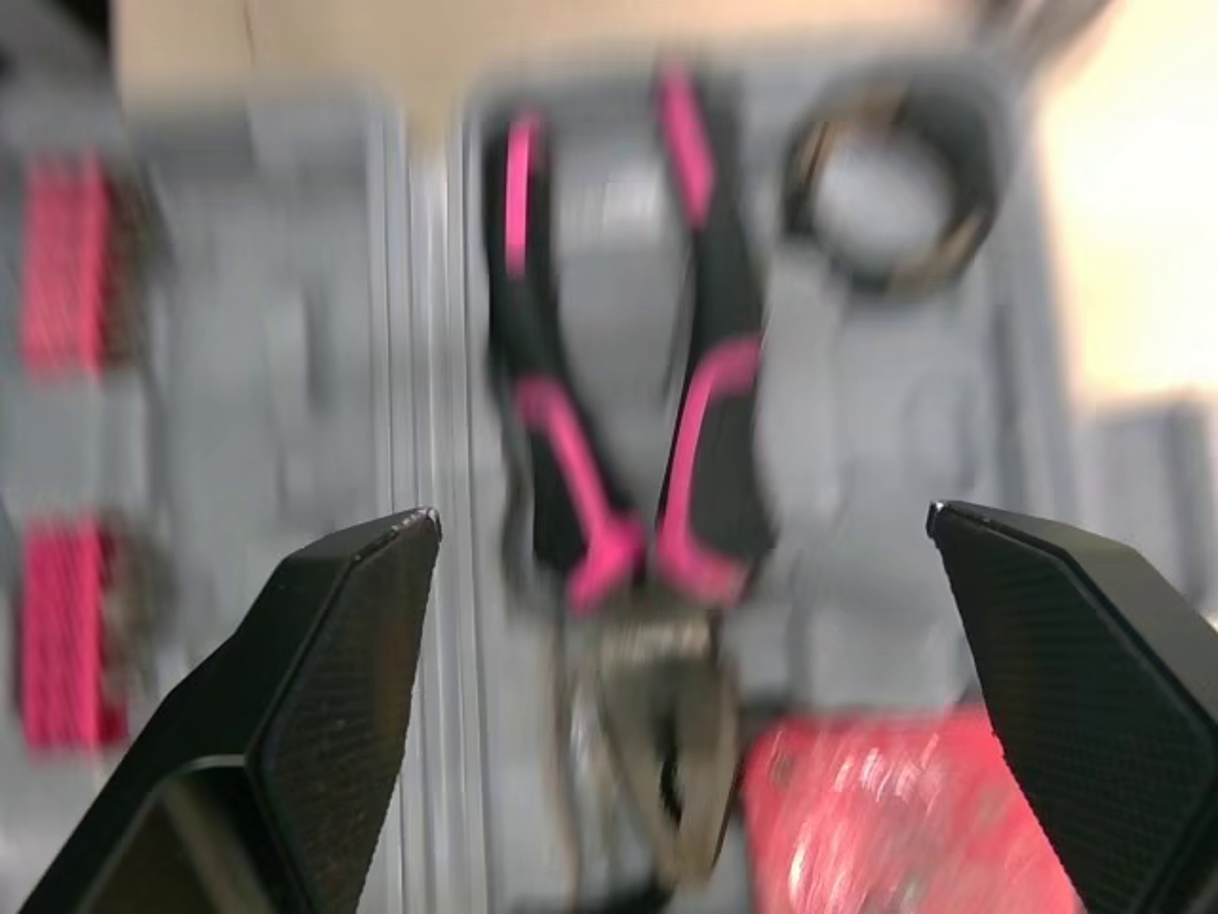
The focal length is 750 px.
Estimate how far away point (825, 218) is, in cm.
16.2
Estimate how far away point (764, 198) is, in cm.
16.5
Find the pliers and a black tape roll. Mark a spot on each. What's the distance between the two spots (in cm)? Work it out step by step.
Pliers: at (712, 524), depth ≈ 14.5 cm
Black tape roll: at (937, 119), depth ≈ 16.1 cm
Offset in the image plane ≈ 10.1 cm
Depth offset = 16.1 - 14.5 = 1.6 cm
Straight-line distance = √(offset in the image plane² + depth offset²) = √(10.1² + 1.6²) = 10.2 cm
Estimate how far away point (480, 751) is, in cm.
15.1
